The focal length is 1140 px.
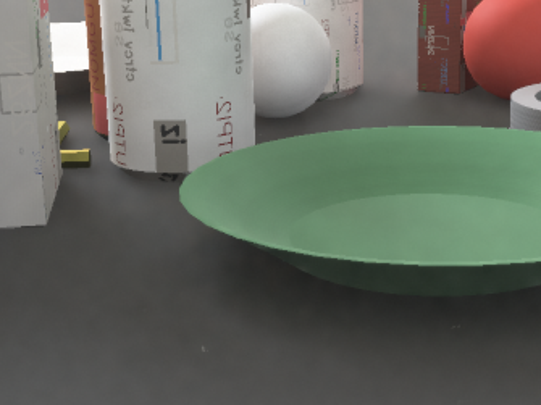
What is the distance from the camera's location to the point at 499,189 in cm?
49.0

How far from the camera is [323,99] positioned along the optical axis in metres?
0.719

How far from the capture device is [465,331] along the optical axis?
1.181 feet

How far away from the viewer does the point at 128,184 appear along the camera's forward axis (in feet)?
1.773

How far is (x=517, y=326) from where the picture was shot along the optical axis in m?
0.363

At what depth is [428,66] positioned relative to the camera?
731 mm

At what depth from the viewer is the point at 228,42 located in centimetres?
53.0

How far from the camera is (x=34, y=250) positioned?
44.9cm

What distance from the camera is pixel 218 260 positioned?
431 millimetres

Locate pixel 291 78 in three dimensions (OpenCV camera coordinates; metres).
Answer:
(0.012, -0.070, 0.639)
